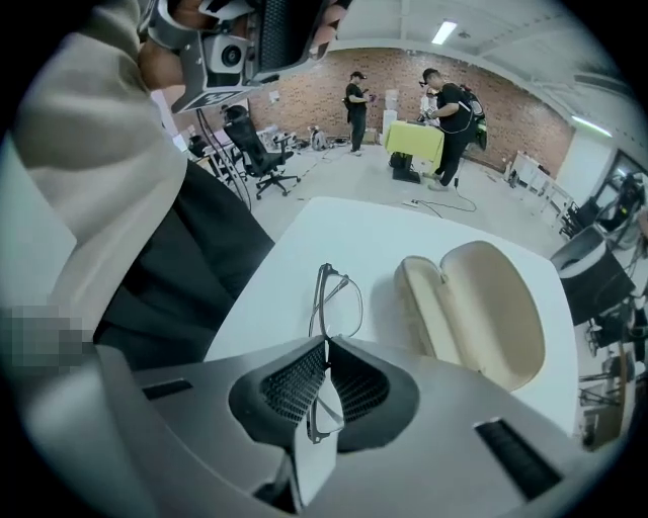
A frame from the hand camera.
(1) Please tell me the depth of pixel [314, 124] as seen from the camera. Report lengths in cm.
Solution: roughly 351.9 cm
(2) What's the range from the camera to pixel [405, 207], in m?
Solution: roughly 1.530 m
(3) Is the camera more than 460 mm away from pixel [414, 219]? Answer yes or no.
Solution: no
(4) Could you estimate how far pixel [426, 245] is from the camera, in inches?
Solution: roughly 8.2 in
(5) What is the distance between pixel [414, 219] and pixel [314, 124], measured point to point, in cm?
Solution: roughly 513.2 cm
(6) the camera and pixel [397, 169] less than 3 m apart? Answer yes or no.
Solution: yes
